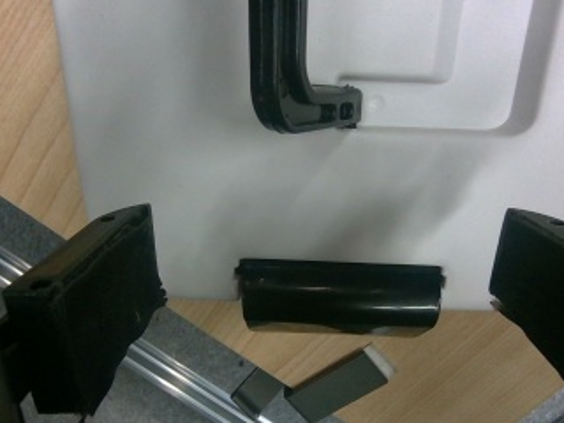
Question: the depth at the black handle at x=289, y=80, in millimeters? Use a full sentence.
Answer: Measured from the camera, the black handle at x=289, y=80 is 79 mm away.

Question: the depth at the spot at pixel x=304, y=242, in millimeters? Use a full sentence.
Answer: Measured from the camera, the spot at pixel x=304, y=242 is 128 mm away.

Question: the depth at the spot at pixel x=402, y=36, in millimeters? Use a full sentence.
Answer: Measured from the camera, the spot at pixel x=402, y=36 is 109 mm away.

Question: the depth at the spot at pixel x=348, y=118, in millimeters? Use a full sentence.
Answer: Measured from the camera, the spot at pixel x=348, y=118 is 107 mm away.

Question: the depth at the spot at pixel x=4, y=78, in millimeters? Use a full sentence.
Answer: Measured from the camera, the spot at pixel x=4, y=78 is 139 mm away.

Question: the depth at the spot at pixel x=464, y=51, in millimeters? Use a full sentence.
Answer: Measured from the camera, the spot at pixel x=464, y=51 is 111 mm away.

